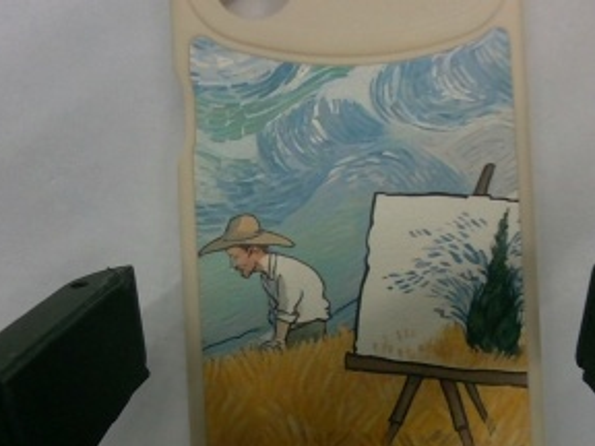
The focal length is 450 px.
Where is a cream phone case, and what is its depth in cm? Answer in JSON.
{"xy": [358, 221], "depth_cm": 10.0}
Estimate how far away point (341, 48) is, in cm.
10.4
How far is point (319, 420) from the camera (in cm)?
9.9
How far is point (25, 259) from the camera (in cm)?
10.8
